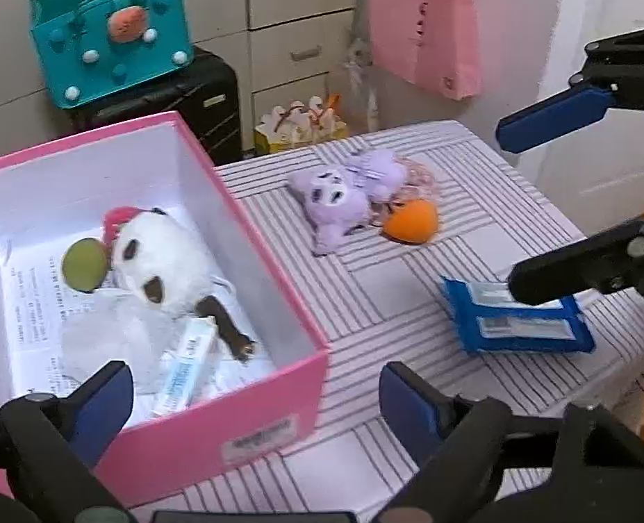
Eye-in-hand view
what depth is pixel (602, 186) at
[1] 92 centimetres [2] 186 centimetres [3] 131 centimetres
3
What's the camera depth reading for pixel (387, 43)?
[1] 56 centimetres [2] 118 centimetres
2
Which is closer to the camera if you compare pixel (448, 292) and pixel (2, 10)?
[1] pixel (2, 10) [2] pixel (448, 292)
2
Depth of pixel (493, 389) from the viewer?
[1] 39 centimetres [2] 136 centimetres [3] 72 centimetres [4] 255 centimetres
1
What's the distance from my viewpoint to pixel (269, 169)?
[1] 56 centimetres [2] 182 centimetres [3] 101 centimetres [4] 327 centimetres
1
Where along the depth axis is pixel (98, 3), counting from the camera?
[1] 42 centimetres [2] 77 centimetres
2
